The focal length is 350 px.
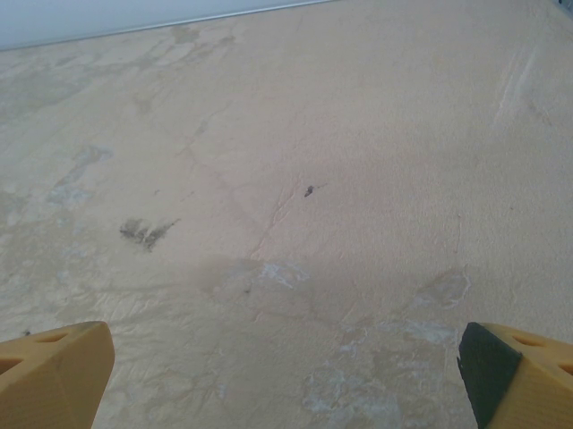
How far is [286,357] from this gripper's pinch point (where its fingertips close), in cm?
6.4

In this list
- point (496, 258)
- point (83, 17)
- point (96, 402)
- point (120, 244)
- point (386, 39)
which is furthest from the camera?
point (83, 17)

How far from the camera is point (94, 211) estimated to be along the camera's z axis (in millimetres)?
219

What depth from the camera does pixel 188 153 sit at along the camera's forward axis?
0.795 feet

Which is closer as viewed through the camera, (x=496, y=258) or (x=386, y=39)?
(x=496, y=258)

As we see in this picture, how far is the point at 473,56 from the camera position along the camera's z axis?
0.880 ft

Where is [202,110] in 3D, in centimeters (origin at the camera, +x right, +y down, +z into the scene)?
(-6.3, -7.9, 27.1)

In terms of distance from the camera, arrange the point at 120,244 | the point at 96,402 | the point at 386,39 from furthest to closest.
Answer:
1. the point at 386,39
2. the point at 120,244
3. the point at 96,402

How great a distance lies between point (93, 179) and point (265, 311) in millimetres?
157

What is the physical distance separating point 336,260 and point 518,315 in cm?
8.2

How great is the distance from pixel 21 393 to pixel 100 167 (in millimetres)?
208

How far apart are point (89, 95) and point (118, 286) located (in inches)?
8.07

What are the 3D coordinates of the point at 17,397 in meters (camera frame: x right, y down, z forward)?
(-0.048, 0.034, 0.063)

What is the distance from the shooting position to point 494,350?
0.080 m

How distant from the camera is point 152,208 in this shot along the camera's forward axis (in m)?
0.215

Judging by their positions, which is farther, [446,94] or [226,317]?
[446,94]

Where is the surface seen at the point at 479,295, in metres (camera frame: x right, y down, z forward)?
(0.087, 0.037, 0.157)

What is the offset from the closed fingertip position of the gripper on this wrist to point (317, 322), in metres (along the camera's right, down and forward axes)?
(0.014, 0.016, 0.065)

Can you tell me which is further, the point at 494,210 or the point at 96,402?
the point at 494,210

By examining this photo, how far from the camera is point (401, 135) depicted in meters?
0.225

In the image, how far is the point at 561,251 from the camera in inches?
6.45

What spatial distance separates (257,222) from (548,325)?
0.141 m

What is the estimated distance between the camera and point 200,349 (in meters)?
0.158

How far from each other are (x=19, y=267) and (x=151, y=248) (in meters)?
0.079

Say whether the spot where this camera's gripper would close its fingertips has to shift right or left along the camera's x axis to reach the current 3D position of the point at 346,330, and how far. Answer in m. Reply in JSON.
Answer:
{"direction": "right", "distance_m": 0.026}

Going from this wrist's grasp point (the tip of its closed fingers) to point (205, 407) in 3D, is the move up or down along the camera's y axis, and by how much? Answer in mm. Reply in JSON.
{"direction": "down", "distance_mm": 46}

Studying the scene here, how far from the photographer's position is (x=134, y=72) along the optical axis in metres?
0.321
